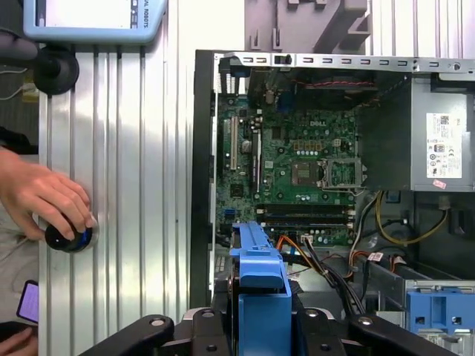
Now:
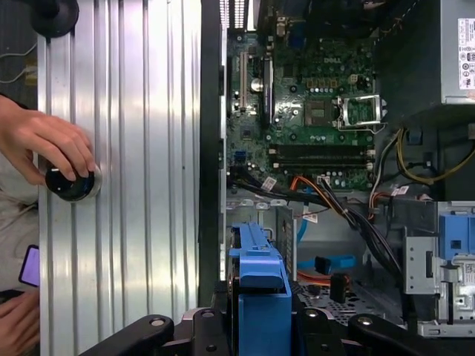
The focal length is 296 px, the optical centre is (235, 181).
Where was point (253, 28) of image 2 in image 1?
[244, 92]
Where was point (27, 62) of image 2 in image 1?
[25, 80]
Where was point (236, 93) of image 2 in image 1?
[227, 153]
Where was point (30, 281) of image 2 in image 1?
[28, 316]
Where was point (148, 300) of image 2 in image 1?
hidden
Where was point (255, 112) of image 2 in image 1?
[245, 172]
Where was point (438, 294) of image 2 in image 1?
out of view
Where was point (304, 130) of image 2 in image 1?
[290, 189]
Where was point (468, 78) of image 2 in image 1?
[435, 168]
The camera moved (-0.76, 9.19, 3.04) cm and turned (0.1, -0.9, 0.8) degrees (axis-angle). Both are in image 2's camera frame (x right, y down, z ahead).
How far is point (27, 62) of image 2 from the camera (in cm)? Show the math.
Same point in image 1: (25, 80)
Lens distortion: small
Corrected for the turn = (25, 80) rotated by (-0.1, 0.9, -0.8) degrees = (31, 85)
Parallax in y = 85 - 62 = 23 px
Pixels from centre = 85 - 181 = -96 px
Depth = (focal length * move down - pixels from centre * move ahead) / parallax = (296 * 9.19 - (-96) * 3.04) / 23 = (2720.24 - (-291.84)) / 23 = 3012.08 / 23 = 131.0 cm
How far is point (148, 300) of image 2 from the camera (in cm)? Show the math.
Same point in image 1: hidden, so can't triangulate
Estimated depth: about 46.7 cm
